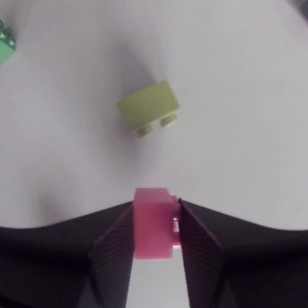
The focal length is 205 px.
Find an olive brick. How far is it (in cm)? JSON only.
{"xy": [149, 108], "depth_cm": 10.9}
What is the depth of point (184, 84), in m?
0.141
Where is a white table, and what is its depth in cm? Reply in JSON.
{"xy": [285, 135], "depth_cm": 14.6}
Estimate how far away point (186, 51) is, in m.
0.141
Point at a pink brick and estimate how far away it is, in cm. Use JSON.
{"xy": [152, 235], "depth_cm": 9.4}
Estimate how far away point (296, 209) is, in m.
0.149
